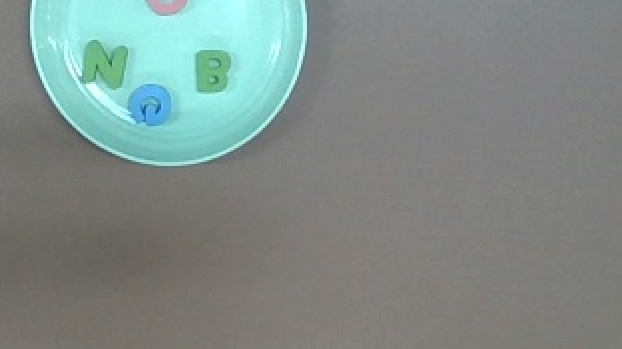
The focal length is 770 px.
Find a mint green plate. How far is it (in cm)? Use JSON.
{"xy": [168, 22], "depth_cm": 57.2}
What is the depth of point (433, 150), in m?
0.588
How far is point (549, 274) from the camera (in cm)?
60.4
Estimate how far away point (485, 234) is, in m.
0.600
